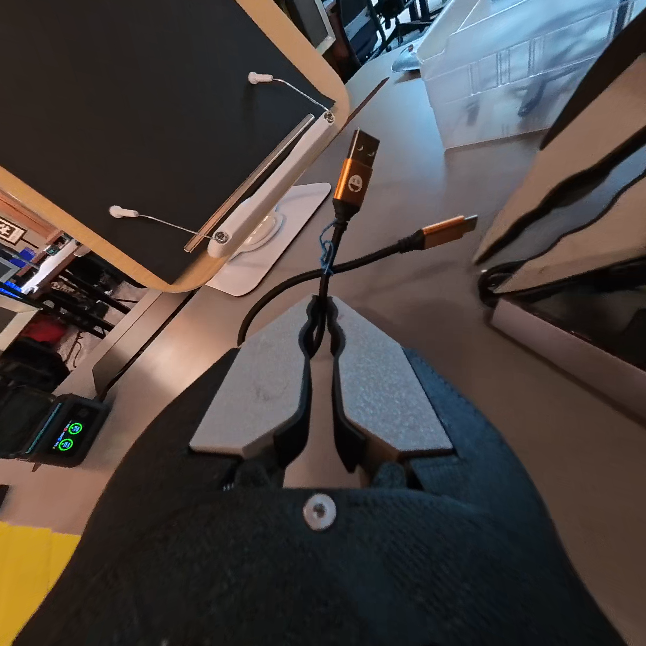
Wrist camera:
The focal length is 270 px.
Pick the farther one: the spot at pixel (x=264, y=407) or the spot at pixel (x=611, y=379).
The spot at pixel (x=611, y=379).
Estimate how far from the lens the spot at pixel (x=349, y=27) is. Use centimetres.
206.8cm.
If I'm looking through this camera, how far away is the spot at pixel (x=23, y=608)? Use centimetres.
15.8cm.
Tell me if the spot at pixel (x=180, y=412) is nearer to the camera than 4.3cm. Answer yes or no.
No.
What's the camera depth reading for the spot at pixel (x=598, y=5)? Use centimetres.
18.4cm.
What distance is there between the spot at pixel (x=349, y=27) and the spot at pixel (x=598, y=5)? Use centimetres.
277.8cm.
